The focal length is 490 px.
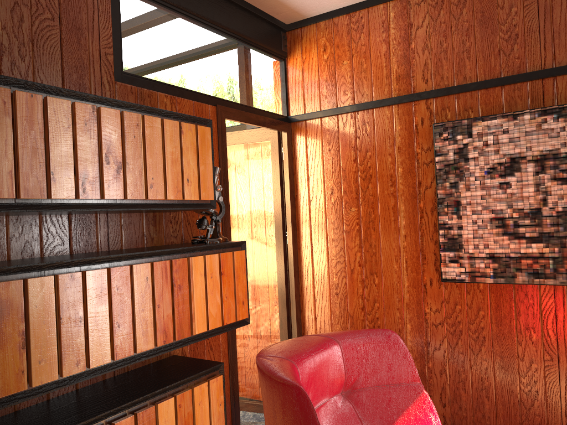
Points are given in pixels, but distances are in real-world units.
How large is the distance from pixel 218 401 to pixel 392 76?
1999 mm

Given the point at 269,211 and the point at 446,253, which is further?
the point at 269,211

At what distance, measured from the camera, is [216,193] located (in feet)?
7.47

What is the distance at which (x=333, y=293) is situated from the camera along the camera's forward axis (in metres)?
3.10

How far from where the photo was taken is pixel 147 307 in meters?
1.76

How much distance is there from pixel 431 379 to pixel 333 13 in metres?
2.26

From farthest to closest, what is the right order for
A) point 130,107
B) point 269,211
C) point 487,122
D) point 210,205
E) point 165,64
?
point 269,211 > point 487,122 > point 165,64 > point 210,205 > point 130,107

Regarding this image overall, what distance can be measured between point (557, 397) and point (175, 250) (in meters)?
2.01

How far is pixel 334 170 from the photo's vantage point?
10.1 feet

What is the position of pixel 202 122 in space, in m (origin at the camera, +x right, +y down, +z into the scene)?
(-0.34, -0.39, 2.10)

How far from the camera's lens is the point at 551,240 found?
238cm

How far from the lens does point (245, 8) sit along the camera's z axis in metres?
2.86

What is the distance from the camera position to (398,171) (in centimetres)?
286

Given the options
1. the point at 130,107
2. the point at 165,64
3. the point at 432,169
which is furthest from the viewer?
the point at 432,169

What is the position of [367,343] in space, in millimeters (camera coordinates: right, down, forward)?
(243, 380, 1420)

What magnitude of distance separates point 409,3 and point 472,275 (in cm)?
157

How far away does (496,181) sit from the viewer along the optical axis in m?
2.51

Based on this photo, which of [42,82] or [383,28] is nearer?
[42,82]

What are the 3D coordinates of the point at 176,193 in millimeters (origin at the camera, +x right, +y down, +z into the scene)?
(-415, -72, 1914)

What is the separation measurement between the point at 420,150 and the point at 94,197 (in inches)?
73.0

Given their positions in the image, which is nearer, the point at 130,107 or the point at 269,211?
the point at 130,107

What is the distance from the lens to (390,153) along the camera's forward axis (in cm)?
288

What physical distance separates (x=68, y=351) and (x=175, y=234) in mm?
902
